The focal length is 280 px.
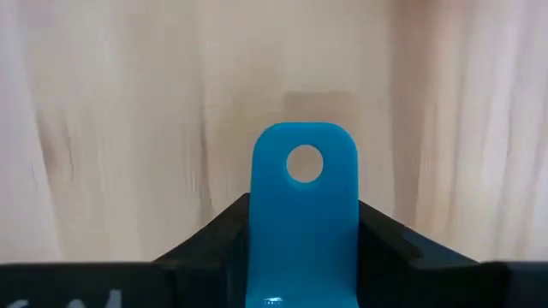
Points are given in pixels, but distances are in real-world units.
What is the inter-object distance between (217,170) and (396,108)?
118 millimetres

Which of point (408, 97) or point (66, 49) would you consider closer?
point (66, 49)

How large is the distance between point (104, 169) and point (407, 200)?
0.19m

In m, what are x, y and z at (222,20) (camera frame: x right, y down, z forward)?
(-0.027, -0.074, 0.151)

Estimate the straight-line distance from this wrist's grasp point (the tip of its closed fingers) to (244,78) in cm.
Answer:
8.4

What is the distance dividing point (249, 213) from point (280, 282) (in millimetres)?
22

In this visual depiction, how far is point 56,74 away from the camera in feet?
0.48

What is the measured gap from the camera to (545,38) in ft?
0.58

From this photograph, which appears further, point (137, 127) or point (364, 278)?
point (137, 127)

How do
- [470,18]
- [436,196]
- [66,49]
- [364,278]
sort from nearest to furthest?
[364,278], [66,49], [470,18], [436,196]

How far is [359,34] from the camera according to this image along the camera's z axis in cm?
16.1

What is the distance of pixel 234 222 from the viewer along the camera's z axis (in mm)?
78

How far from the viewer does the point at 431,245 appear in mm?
65

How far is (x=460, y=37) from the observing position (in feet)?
0.56

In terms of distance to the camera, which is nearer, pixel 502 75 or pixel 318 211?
pixel 318 211

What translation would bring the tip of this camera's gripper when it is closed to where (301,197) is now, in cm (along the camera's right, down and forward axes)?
(-0.1, -0.6, -2.5)

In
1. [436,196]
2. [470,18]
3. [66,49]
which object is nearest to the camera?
[66,49]

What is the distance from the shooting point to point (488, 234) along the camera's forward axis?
20.4 cm

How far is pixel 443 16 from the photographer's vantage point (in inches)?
6.51

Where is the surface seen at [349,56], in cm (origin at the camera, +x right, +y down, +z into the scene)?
(4.6, -5.9, 16.3)

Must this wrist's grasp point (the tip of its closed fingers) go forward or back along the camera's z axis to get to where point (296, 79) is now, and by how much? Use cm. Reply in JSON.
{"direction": "forward", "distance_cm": 5.3}

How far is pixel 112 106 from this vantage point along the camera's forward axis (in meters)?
0.15

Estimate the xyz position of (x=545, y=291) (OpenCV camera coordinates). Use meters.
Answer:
(0.036, 0.018, 0.036)

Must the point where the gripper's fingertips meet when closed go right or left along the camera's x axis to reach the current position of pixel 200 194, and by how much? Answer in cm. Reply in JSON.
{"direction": "left", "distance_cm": 5.3}

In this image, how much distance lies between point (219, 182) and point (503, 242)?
21.6 cm

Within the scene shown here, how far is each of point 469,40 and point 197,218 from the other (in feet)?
0.66
